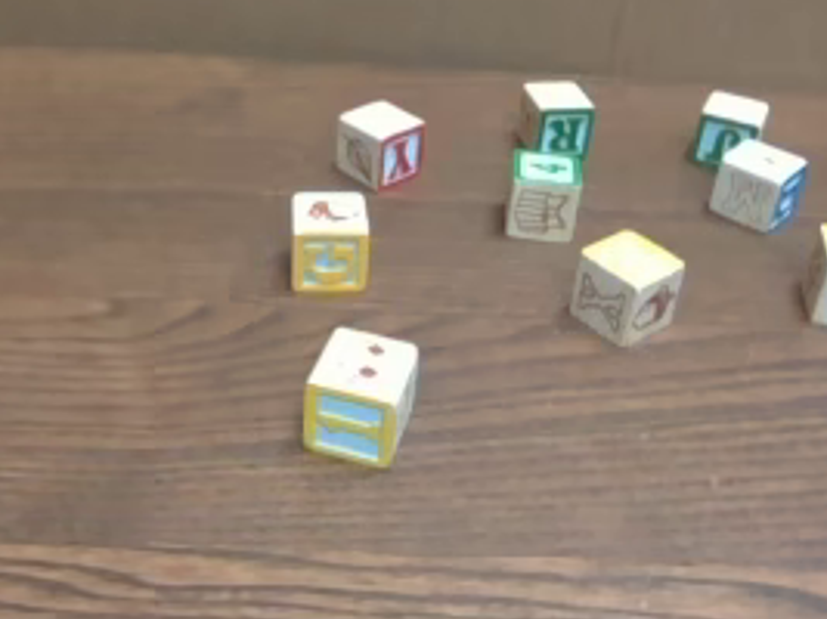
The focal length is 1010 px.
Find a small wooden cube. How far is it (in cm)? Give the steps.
Location: (633, 273)
Edge pixels: (581, 261), (674, 317)
Apparent size = √((674 - 581)² + (317 - 261)²) = 109 px
Actual size ≈ 4.4 cm
Depth = focal length × actual size / apparent size = 1010 × 4.4 / 109 = 40.8 cm
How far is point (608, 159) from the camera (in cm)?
52.9
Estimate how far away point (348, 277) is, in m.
0.410
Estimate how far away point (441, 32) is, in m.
0.619
